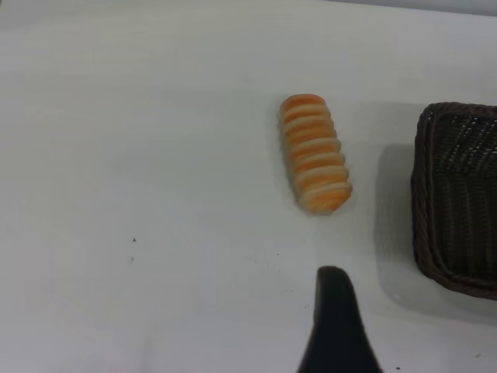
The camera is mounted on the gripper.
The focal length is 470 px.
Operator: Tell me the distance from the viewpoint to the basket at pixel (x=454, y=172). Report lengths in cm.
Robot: 56
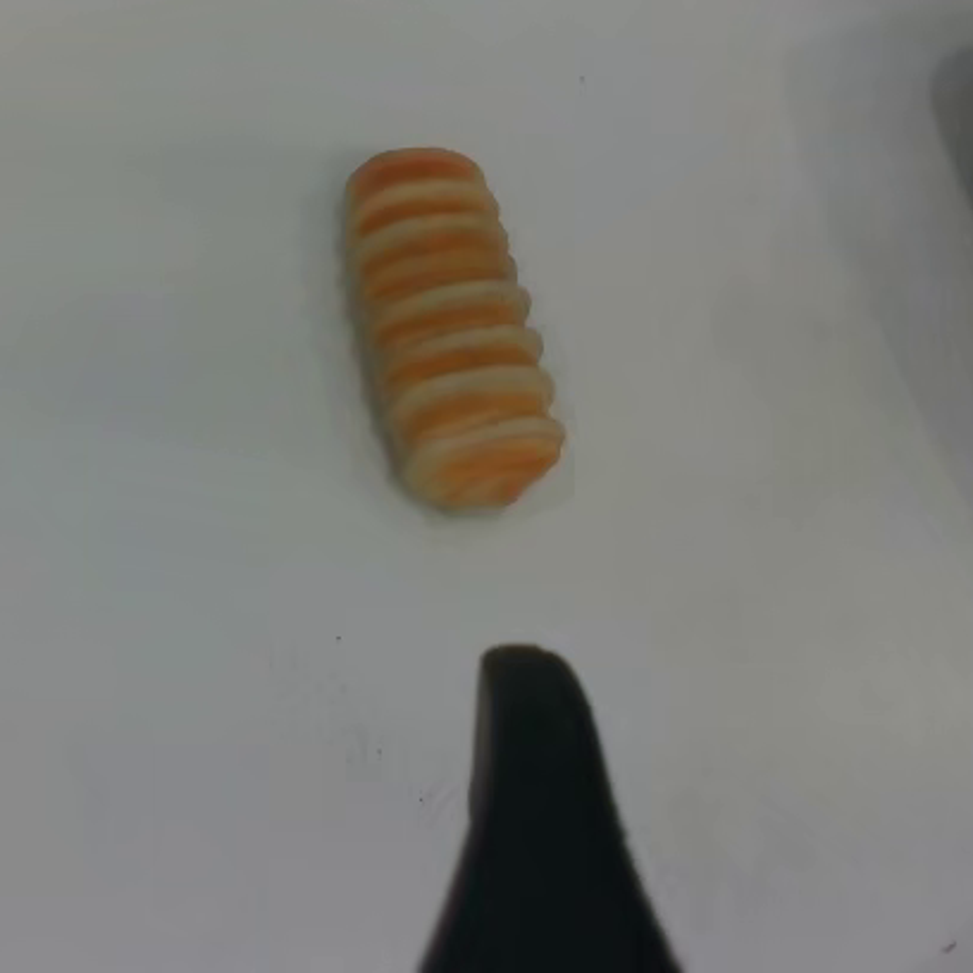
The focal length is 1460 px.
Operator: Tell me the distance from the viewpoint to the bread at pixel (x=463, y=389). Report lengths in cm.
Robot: 51
